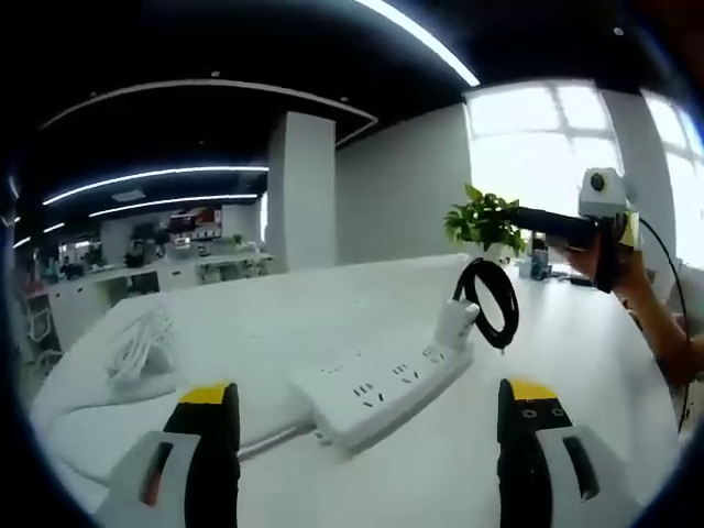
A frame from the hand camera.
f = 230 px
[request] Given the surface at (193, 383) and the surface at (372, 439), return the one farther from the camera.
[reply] the surface at (193, 383)
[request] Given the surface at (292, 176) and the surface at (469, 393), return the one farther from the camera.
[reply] the surface at (292, 176)
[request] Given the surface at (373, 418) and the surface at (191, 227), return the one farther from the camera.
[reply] the surface at (191, 227)
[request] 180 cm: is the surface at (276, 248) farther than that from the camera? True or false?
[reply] true
